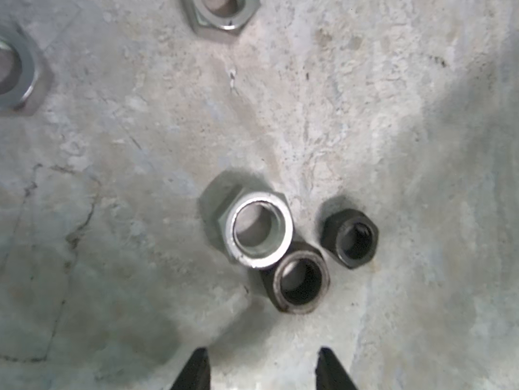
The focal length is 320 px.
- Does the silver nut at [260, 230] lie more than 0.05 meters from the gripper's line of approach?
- Nope
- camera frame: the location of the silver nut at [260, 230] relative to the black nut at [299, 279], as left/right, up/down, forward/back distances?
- Left: 0.014 meters, up: 0.017 meters, back: 0.001 meters
